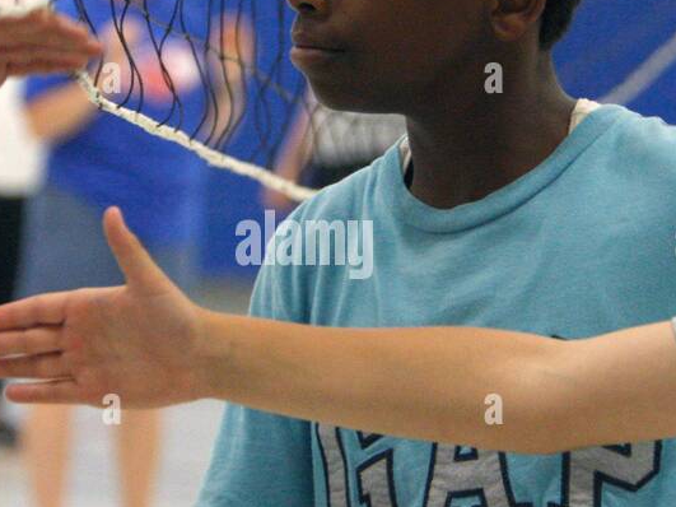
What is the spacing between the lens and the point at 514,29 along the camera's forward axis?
1.86 meters

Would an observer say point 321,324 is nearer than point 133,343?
No

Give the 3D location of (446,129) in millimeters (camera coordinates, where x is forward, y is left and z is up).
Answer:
(1865, -102, 117)

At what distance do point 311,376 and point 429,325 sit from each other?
0.19 meters

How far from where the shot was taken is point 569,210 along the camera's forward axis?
5.94 feet

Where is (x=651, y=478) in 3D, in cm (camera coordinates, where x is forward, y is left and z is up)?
(177, -28, -20)

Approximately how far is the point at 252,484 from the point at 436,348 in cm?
31

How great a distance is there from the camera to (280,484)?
6.24ft

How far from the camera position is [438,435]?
168cm

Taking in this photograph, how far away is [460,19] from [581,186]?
190 mm

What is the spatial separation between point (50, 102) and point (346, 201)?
4279 millimetres

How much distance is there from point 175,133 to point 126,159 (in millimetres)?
3857

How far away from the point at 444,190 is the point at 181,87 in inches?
188

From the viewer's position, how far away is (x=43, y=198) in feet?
19.5

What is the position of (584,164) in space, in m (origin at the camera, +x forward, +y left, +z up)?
(1.84, -0.23, 0.08)

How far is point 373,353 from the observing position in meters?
1.67

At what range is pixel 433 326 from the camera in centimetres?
177

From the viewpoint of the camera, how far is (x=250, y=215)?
11.2m

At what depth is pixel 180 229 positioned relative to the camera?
6.07 meters
